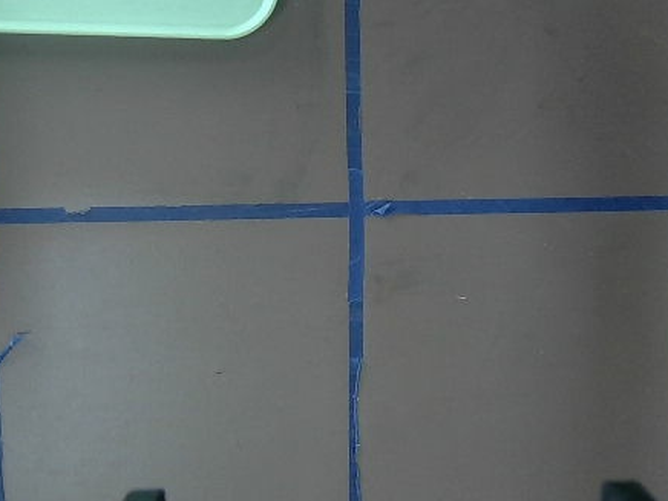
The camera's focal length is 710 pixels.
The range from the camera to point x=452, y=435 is 500 millimeters.
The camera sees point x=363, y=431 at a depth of 494 millimeters.
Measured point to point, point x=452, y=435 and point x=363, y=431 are 63 millimeters apart.
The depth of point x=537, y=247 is 485 millimeters.
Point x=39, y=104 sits 449 millimeters from the camera.
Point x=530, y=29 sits 464 millimeters from the camera.
